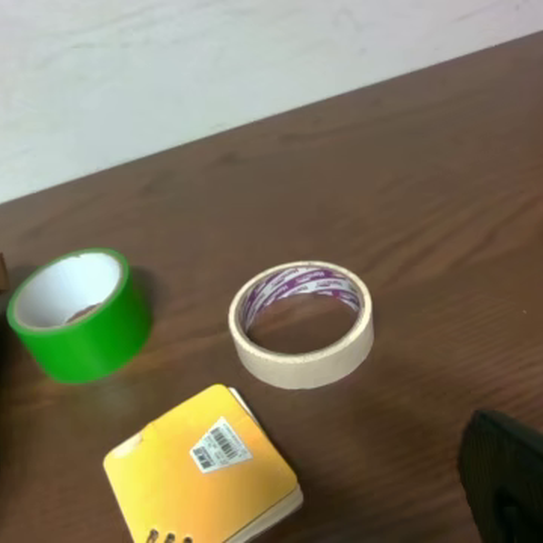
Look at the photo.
How far am I from the roll at (308,370), measured at the fingertips? Answer in a sentence. The straight-line distance between the gripper tips and the roll at (308,370) is 19.0 cm.
